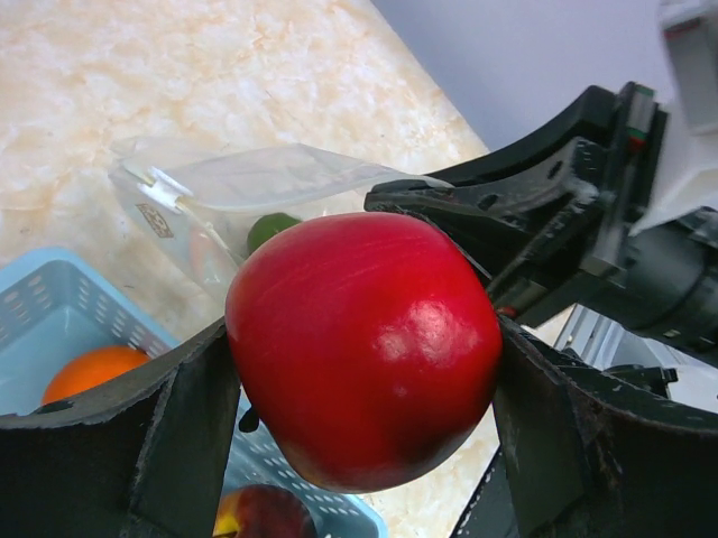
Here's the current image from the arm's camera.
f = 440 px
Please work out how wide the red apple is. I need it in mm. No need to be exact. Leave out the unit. 67
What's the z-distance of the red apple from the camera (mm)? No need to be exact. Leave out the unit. 100
